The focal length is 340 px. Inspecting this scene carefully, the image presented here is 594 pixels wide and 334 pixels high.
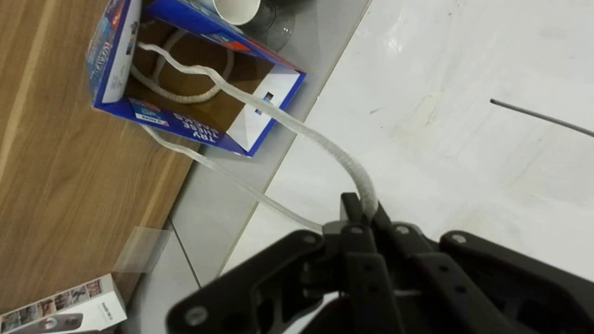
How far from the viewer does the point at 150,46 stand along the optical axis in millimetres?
606

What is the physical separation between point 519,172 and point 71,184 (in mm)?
739

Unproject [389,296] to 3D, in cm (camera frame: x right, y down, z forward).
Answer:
(2.3, 3.2, 8.6)

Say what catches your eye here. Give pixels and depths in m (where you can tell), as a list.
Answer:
- white string (345, 160)
- open blue box (180, 124): 0.503 m

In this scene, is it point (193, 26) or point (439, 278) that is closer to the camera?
point (439, 278)

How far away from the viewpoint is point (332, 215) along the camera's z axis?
497mm

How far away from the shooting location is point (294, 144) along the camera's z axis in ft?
1.927

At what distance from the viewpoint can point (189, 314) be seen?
85mm

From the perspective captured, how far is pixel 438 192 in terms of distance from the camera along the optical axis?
15.45 inches

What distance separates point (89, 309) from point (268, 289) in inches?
33.69

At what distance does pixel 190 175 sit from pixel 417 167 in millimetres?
573

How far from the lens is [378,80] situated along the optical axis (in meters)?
0.487

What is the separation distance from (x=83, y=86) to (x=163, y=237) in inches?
15.63

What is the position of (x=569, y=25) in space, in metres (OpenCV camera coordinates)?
(0.266, -0.141, 0.335)

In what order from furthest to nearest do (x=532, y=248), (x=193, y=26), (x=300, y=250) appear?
(x=193, y=26) > (x=532, y=248) > (x=300, y=250)

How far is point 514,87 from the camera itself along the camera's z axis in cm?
35.7

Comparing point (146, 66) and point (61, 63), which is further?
point (146, 66)

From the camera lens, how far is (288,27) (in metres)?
0.667
